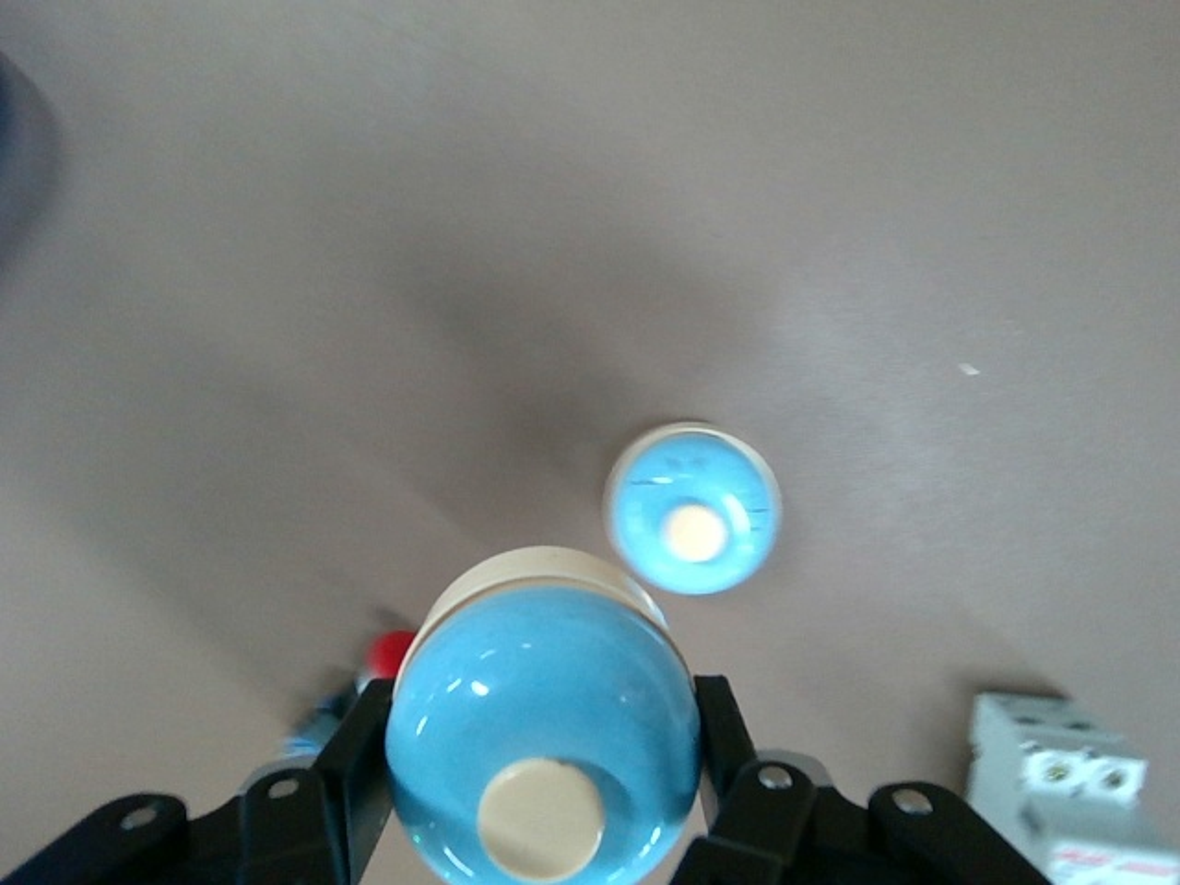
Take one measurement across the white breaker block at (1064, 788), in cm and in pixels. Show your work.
Real size ≈ 5.9 cm
Endpoints: (967, 788), (1142, 788)
Apparent size = 1142 - 967 = 175 px
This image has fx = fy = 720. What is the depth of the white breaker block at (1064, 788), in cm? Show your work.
Distance from the camera = focal length · real size / apparent size = 720 · 5.9 / 175 = 24.3 cm
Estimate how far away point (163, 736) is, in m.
0.333
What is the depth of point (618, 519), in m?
0.259
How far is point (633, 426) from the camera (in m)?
0.279
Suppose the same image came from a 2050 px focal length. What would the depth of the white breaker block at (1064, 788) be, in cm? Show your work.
Distance from the camera = focal length · real size / apparent size = 2050 · 5.9 / 175 = 69.1 cm
